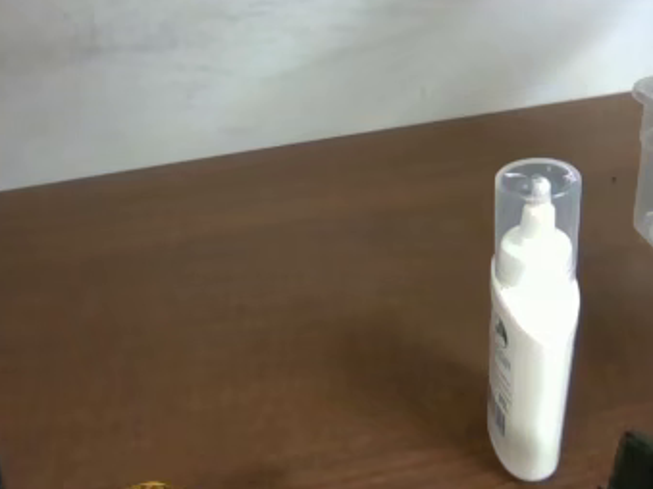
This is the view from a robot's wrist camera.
The photo places the white bottle at a depth of 23cm.
The span of the white bottle from edge to edge is 3cm.
